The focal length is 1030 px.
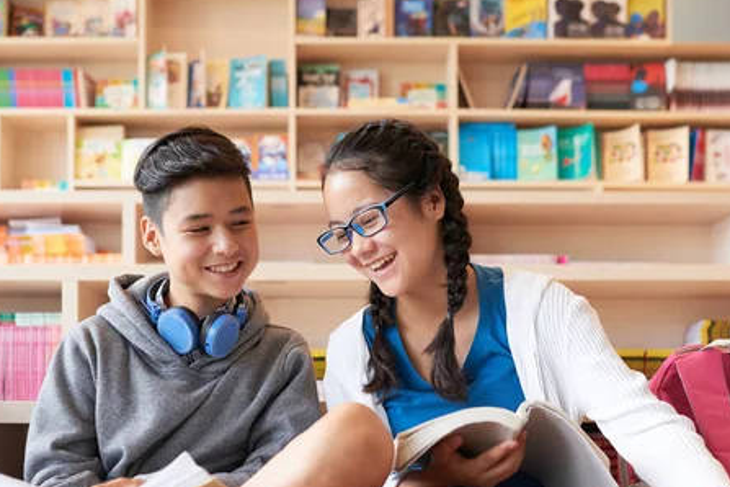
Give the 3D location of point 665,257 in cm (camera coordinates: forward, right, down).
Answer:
(425, 124, 6)

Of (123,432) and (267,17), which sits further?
(267,17)

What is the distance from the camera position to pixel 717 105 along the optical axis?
4.08 metres

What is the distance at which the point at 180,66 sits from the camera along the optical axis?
4.06 m

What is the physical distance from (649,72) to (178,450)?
3122mm

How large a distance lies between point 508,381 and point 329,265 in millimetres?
2052

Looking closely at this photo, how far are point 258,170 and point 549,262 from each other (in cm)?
118

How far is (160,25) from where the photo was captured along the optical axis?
4277 mm

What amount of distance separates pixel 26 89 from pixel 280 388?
9.57ft

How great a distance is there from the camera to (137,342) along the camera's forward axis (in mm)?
1549

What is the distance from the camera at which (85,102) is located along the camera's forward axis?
4.06m

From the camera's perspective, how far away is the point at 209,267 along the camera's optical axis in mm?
1544

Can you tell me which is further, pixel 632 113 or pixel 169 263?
pixel 632 113

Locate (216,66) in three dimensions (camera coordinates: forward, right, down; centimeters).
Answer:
(412, -59, -71)

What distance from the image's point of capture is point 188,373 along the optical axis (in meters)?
1.55

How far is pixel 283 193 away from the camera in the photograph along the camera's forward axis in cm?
374

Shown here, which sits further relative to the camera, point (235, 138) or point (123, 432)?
point (235, 138)

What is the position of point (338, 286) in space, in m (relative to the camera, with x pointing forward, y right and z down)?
(3.69, -0.09, 0.16)

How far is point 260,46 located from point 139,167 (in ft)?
8.98

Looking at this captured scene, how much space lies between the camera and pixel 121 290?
1.61 metres

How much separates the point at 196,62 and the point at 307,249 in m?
0.87
